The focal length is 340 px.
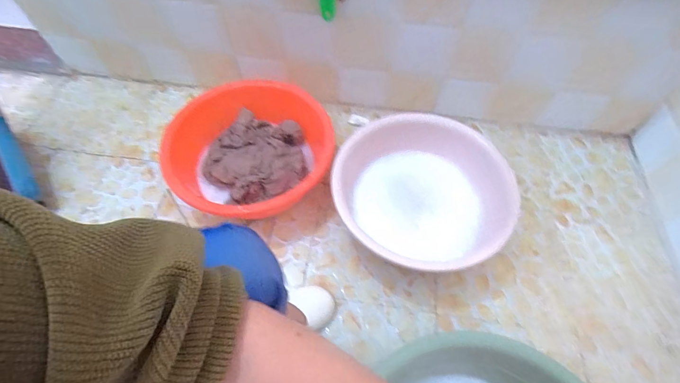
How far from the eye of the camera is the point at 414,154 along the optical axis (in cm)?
87.1

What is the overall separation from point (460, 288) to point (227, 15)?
0.91m

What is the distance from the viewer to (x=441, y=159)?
0.86 meters

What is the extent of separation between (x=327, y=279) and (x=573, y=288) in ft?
1.84

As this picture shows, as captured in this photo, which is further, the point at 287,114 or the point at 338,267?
the point at 287,114

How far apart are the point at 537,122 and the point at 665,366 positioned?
64.2 cm

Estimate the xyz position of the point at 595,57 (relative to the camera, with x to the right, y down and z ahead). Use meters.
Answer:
(0.609, -0.318, 0.820)

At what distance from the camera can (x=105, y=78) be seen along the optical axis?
1145 mm

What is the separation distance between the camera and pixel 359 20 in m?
0.83

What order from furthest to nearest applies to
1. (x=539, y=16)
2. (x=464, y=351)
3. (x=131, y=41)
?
(x=131, y=41)
(x=539, y=16)
(x=464, y=351)

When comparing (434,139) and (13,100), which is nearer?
(434,139)

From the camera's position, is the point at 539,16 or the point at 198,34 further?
the point at 198,34

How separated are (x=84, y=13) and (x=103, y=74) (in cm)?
22.0

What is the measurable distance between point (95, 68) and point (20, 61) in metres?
0.30

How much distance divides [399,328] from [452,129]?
0.48 metres

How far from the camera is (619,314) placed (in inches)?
29.74

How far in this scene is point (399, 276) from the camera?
31.64 inches

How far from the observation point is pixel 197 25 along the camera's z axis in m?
0.95

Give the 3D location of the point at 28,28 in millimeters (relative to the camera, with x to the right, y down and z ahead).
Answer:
(-1060, -554, 1172)

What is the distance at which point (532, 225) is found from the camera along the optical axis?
0.85 metres

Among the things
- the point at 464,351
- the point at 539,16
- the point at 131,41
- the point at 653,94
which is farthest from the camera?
the point at 131,41

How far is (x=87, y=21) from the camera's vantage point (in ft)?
3.23

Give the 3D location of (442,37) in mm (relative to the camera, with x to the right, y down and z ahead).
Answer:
(254, -382, 856)
